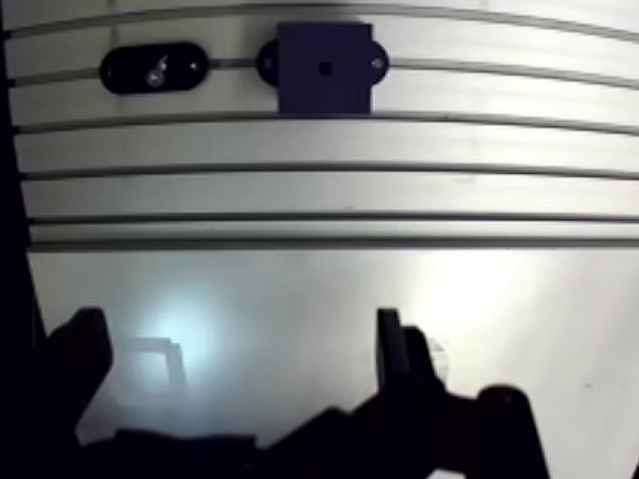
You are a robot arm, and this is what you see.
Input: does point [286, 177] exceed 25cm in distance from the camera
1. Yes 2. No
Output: 1
